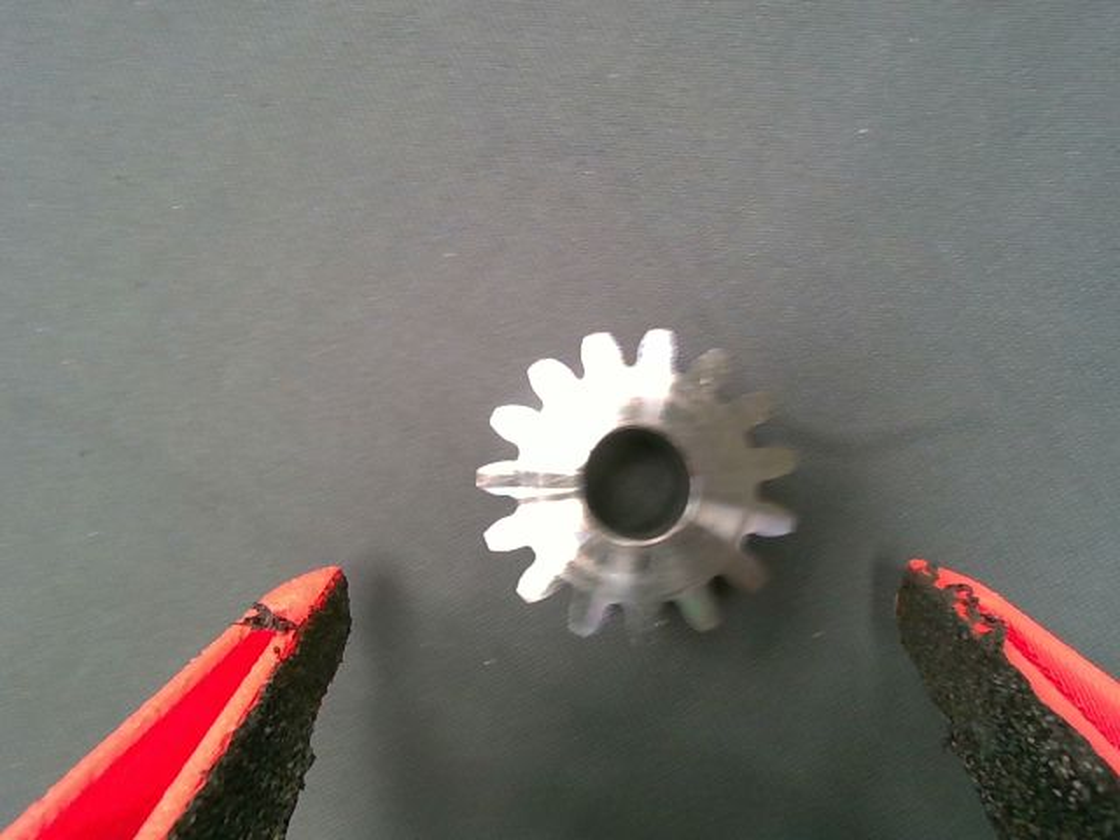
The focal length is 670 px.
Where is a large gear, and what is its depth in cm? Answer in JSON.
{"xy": [636, 476], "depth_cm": 11.0}
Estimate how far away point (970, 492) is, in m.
0.114
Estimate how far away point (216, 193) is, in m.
0.120
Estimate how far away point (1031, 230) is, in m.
0.116
